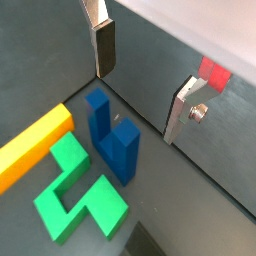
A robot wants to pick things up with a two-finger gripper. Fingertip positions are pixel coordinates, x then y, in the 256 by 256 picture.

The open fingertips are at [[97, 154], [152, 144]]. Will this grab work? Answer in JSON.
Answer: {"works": true}

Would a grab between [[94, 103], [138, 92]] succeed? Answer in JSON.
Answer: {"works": false, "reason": "finger_hits_object"}

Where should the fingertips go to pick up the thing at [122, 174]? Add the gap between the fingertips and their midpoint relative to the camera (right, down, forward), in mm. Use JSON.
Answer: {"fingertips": [[87, 137], [118, 107]], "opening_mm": 72, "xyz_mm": [-36, -10, 271]}

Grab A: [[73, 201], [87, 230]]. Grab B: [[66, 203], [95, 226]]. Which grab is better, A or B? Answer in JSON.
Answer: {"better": "A", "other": "too_narrow"}

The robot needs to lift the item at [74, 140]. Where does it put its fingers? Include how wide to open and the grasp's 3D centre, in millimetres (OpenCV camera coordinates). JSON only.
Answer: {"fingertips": [[42, 233], [69, 202]], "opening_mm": 50, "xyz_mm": [-111, 108, 253]}

